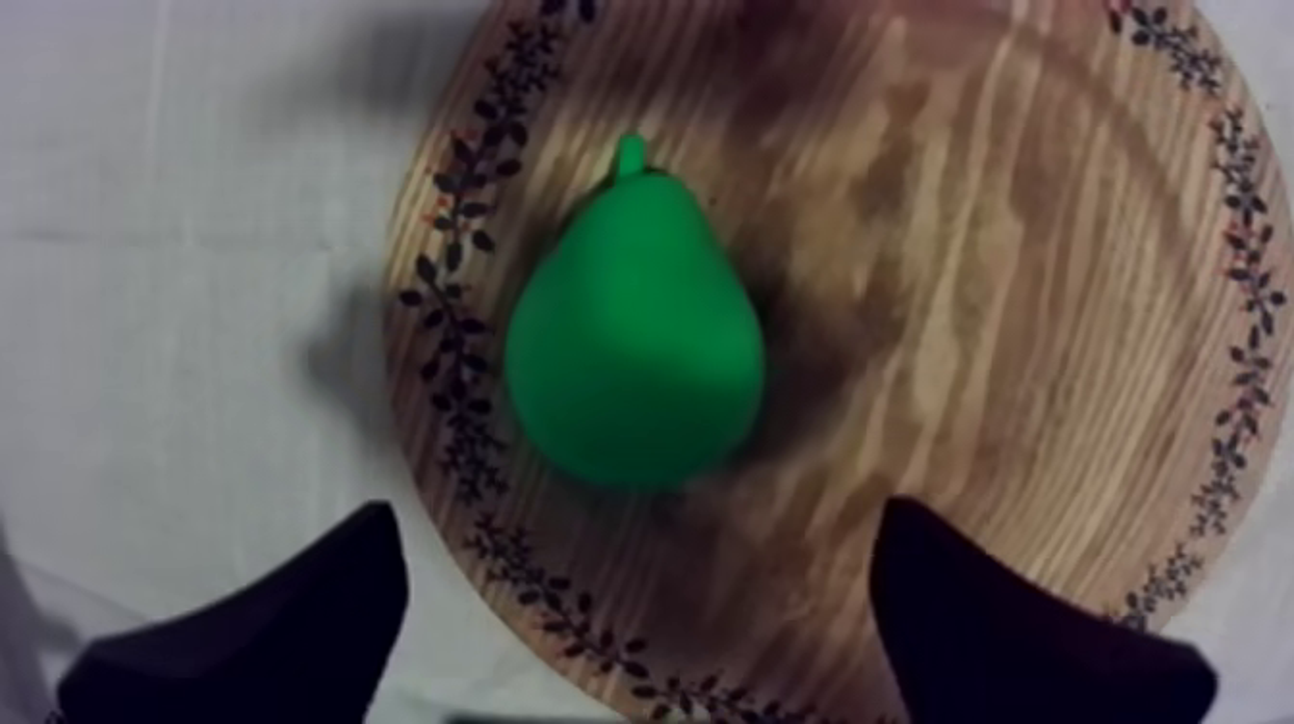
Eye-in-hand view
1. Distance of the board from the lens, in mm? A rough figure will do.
214mm
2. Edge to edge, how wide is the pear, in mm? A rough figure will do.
64mm
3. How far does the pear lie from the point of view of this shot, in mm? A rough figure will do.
167mm
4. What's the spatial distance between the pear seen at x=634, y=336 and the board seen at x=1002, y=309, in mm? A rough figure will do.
120mm
